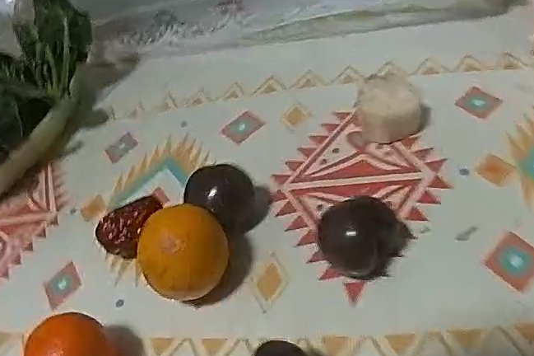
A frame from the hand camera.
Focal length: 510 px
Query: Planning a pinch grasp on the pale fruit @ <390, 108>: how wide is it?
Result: 3.0 cm
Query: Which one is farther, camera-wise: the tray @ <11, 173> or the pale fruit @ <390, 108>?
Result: the tray
